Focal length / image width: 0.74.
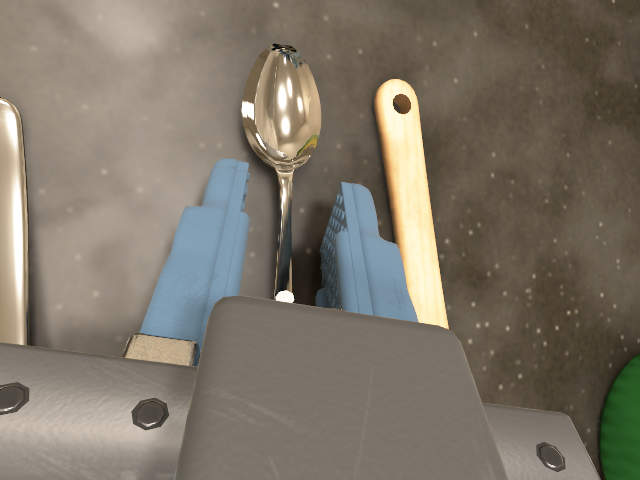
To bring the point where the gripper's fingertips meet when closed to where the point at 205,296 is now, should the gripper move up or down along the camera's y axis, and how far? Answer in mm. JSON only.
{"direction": "down", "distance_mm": 22}

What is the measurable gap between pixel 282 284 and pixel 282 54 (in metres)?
0.08

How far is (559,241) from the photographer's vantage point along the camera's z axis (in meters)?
0.22

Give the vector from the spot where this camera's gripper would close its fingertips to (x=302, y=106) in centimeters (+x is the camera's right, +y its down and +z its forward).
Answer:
(0.4, -3.8, 1.8)

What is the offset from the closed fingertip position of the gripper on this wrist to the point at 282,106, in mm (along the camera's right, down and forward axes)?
(-3, -38, 18)

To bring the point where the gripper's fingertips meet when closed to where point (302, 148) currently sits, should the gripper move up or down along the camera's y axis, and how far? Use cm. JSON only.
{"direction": "up", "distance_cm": 2.2}

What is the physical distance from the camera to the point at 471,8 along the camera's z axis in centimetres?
20.9

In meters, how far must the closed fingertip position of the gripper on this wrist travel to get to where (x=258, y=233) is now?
0.02

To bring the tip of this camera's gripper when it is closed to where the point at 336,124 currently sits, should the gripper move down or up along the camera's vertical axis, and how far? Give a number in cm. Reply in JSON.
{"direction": "up", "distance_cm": 3.4}

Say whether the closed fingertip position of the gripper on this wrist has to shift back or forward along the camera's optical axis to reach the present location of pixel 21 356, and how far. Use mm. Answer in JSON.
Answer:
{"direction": "back", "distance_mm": 91}

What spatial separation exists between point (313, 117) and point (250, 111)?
0.02m

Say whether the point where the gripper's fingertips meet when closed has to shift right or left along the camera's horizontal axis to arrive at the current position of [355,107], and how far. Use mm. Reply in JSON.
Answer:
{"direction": "right", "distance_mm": 25}

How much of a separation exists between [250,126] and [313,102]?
25mm

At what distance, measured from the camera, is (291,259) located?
0.17 meters

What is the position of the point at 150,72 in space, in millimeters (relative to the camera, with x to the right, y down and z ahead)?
(-58, -57, 163)

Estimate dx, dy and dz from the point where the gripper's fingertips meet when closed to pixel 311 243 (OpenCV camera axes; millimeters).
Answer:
(8, 12, 22)

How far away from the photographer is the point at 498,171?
0.21 m

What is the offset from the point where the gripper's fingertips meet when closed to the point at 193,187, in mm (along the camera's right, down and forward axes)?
(-33, -8, 8)

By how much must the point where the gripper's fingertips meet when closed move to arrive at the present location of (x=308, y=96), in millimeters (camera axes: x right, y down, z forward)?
(7, -42, 16)

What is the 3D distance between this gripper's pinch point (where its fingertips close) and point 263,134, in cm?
3.2
